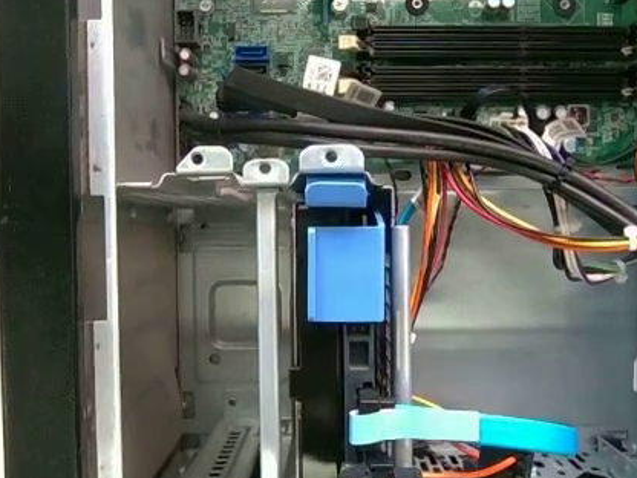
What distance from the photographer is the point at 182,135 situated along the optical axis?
0.30 m

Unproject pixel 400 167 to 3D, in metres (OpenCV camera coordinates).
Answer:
(0.041, -0.036, 0.304)

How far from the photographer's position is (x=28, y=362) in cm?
15.0

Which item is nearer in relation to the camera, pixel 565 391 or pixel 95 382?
pixel 95 382

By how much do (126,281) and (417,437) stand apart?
132 mm

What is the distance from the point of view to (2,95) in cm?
14.9

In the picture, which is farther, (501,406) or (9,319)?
(501,406)

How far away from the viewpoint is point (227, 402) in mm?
319

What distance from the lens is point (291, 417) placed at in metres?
0.17

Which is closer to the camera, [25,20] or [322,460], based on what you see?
[25,20]

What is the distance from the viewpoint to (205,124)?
0.890 ft

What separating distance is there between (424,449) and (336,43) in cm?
21.0

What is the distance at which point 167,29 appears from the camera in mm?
295

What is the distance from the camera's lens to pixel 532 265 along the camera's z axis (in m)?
0.32

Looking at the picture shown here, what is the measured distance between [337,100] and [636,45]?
0.16m

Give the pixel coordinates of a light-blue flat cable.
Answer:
[469, 428]

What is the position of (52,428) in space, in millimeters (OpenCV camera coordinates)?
(-65, 47, 150)

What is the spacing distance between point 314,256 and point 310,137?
0.09 m
